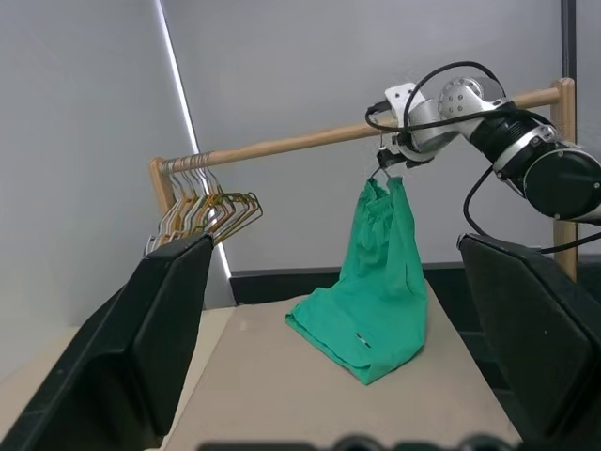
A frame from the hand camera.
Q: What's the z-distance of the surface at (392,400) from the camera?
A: roughly 421 mm
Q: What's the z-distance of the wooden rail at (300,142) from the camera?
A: roughly 677 mm
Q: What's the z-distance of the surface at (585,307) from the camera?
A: roughly 64 mm
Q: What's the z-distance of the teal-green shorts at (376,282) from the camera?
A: roughly 662 mm
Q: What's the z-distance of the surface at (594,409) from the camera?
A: roughly 62 mm
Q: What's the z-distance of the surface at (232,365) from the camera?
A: roughly 561 mm
